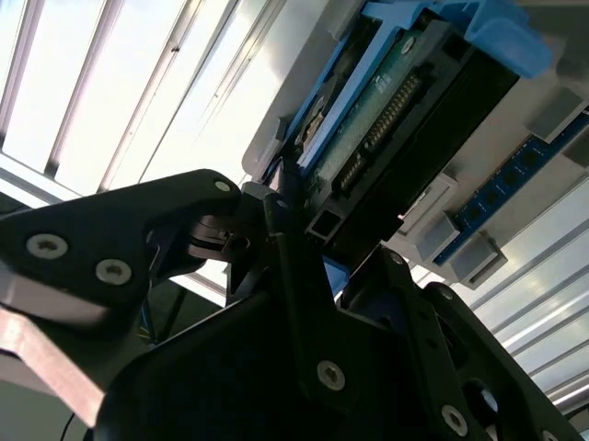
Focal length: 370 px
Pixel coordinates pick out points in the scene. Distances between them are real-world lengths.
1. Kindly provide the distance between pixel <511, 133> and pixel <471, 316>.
about 174 mm
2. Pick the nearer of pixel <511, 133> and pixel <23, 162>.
pixel <511, 133>
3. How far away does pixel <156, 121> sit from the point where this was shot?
about 255 mm
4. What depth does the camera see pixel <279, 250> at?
about 94 mm
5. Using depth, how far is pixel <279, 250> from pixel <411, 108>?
about 55 mm
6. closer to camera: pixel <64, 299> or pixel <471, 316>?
pixel <64, 299>
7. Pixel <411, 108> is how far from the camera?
about 104 mm
